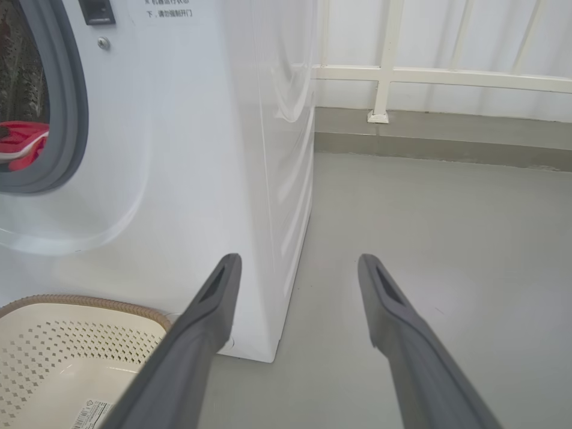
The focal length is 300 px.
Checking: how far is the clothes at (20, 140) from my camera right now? approximately 329 mm
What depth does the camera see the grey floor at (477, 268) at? approximately 568 mm
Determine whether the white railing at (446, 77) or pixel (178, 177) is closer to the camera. pixel (178, 177)
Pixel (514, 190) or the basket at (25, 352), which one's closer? the basket at (25, 352)
